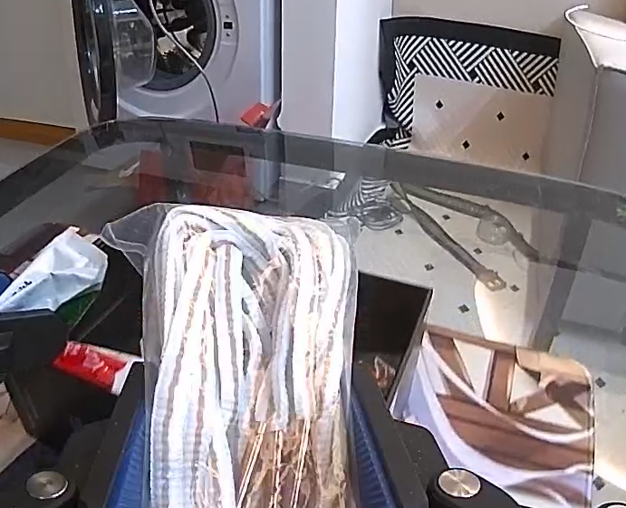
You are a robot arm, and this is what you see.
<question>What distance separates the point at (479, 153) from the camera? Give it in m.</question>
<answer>Close to 1.684 metres.</answer>
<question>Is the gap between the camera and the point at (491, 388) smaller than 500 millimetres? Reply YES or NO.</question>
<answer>YES</answer>
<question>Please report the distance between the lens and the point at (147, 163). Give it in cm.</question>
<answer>The depth is 58.5 centimetres.</answer>
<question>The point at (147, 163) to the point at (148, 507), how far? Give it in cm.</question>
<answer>My estimate is 53.2 centimetres.</answer>
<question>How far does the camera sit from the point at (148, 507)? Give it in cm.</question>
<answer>Roughly 9.7 centimetres.</answer>
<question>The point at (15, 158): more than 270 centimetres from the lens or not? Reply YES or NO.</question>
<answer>NO</answer>
